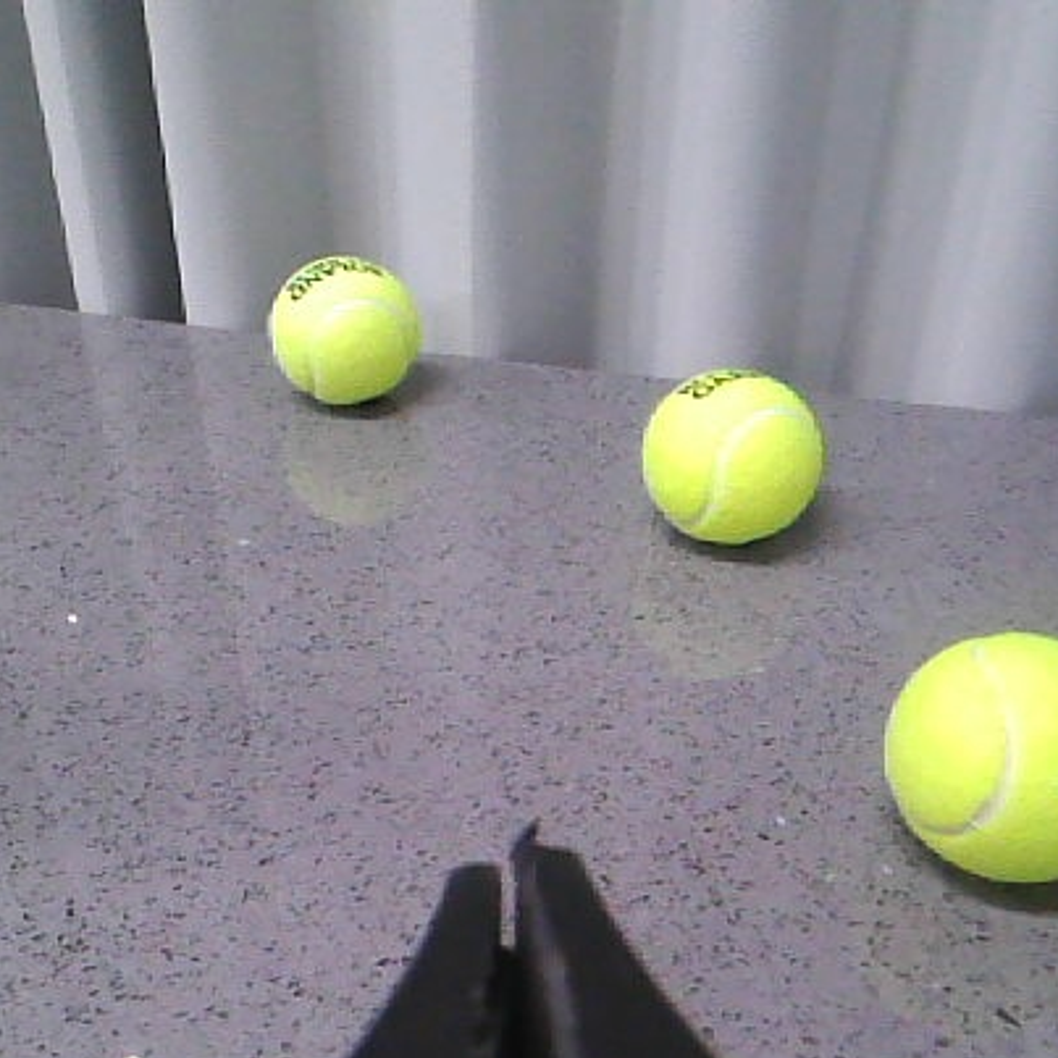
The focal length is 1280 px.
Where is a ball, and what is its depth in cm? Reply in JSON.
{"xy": [1017, 736], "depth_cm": 32.4}
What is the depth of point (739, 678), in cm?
42.7
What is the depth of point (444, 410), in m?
0.602
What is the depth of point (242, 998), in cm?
31.5
